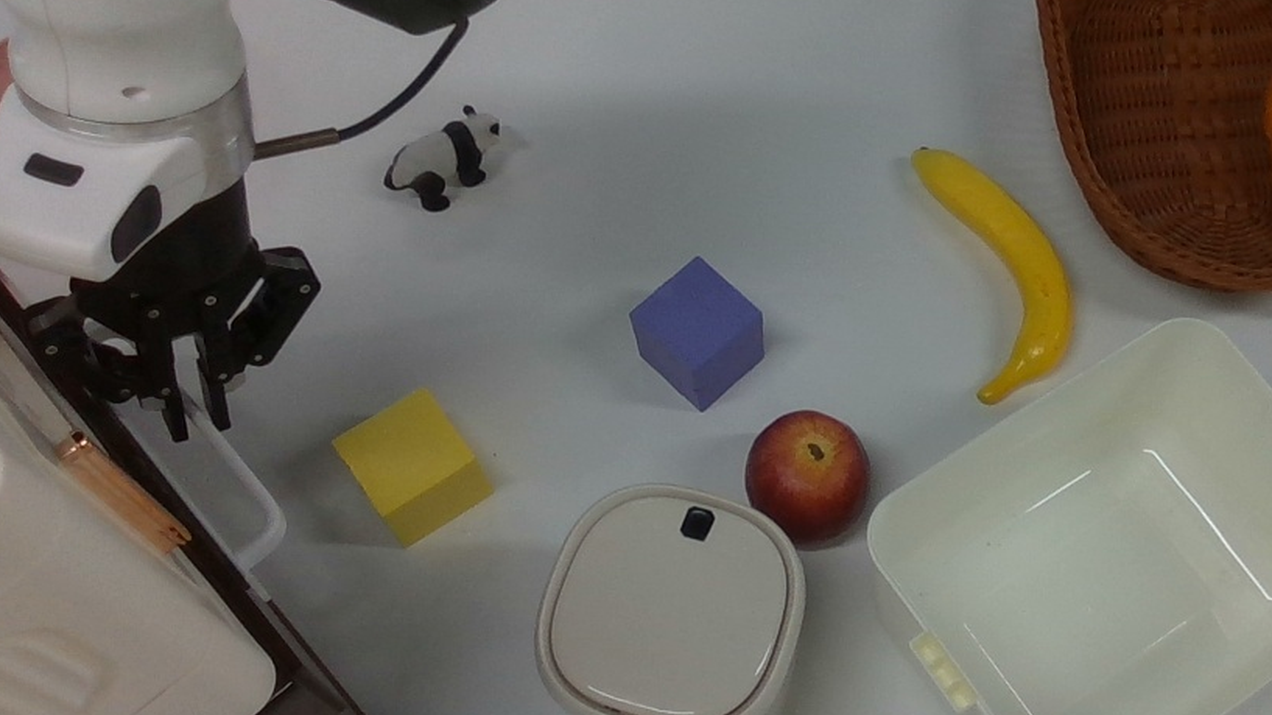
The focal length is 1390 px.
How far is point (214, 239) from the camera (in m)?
0.612
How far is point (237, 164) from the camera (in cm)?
59.2
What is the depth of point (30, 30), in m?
0.514
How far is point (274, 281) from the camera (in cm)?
68.8
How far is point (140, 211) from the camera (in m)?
0.546
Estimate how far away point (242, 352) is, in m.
0.708
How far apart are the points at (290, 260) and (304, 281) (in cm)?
1.4
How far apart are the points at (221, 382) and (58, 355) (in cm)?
8.2
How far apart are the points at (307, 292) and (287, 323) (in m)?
0.021
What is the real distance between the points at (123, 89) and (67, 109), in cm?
2.4
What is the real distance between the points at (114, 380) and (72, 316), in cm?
4.3
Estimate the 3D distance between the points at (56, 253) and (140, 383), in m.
0.172
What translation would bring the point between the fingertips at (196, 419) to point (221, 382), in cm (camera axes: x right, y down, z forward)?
2.5, -2.0, -2.7
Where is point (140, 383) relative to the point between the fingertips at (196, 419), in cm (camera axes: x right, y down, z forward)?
-0.6, -1.9, -4.8
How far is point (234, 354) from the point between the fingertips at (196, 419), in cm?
5.5
